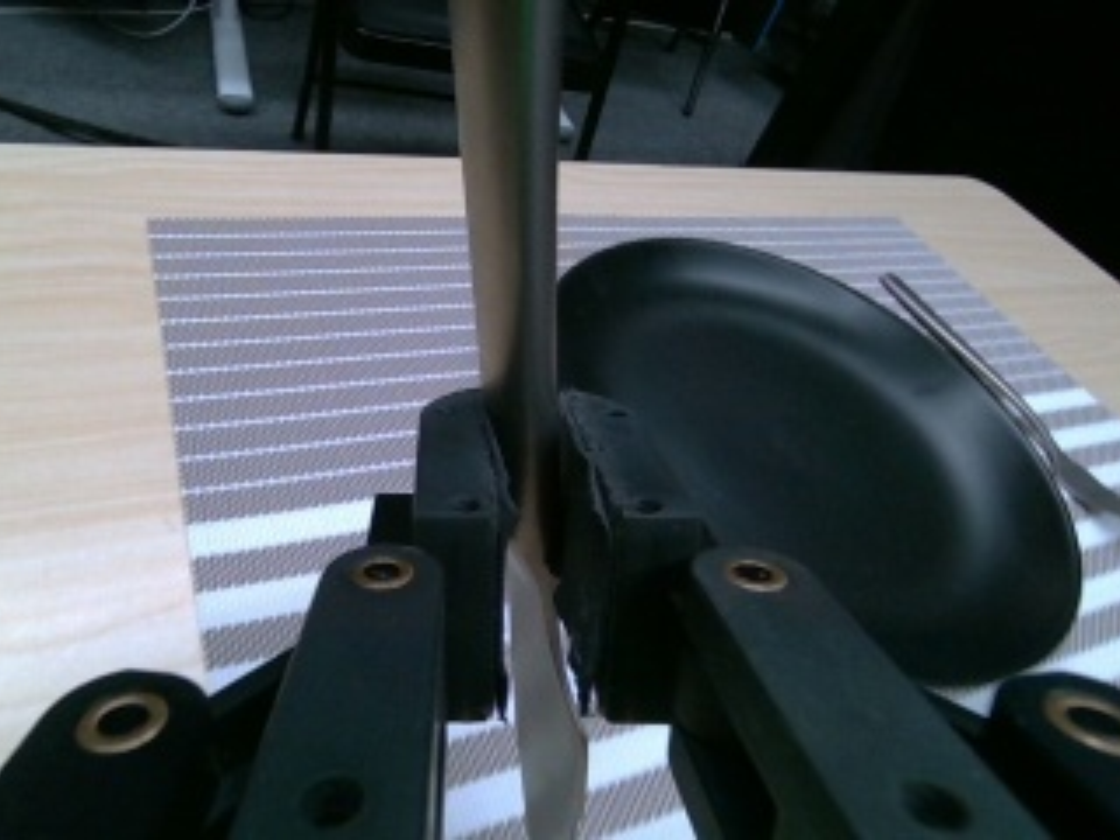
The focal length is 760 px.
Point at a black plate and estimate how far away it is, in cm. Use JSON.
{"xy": [855, 463], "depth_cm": 30.1}
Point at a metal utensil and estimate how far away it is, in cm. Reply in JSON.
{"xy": [1093, 495], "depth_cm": 33.5}
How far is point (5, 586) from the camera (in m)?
0.20
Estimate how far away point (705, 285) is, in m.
0.34
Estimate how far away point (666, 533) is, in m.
0.08
